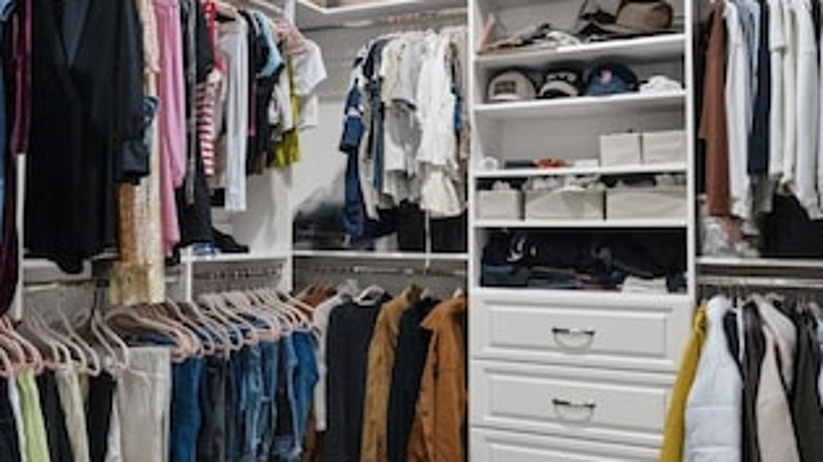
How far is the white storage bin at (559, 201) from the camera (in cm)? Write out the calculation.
Edges: (524, 203), (605, 203)
Physical size ≈ 30.4 cm
Apparent size = 605 − 524 = 81 px
Focal length ≈ 850 px
Distance from the camera = focal length × physical size / apparent size = 850 × 30.4 / 81 = 319.0 cm
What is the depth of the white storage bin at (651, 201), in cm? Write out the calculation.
Edges: (605, 202), (687, 202)
Physical size ≈ 29.5 cm
Apparent size = 687 − 605 = 82 px
Distance from the camera = focal length × physical size / apparent size = 850 × 29.5 / 82 = 305.8 cm
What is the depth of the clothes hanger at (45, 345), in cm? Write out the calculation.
Edges: (16, 328), (70, 328)
Physical size ≈ 15.3 cm
Apparent size = 70 − 16 = 54 px
Distance from the camera = focal length × physical size / apparent size = 850 × 15.3 / 54 = 240.8 cm
